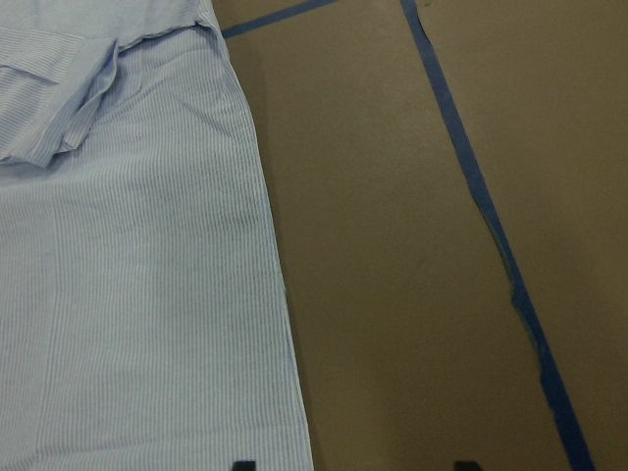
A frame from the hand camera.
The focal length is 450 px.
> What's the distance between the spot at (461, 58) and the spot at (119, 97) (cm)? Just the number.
25.5
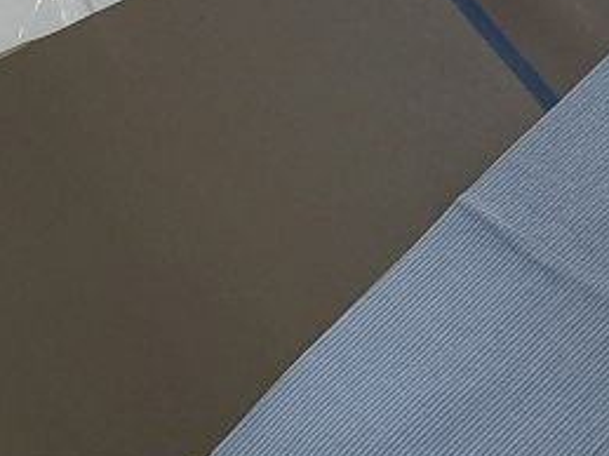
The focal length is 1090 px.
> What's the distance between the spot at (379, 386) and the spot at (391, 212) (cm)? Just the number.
10.1
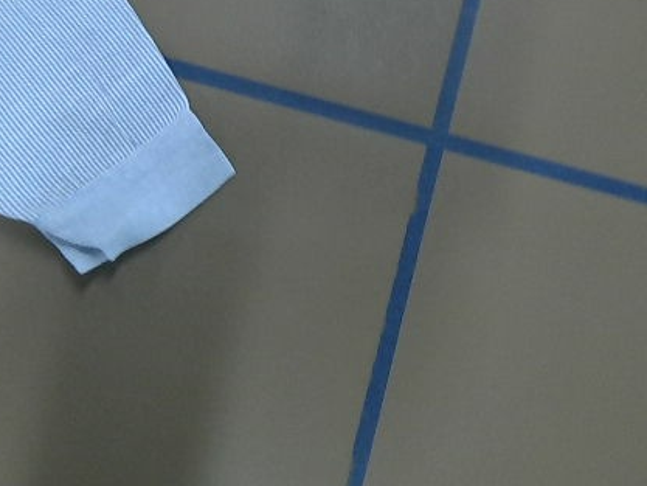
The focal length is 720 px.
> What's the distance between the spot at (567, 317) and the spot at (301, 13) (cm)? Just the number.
23.0
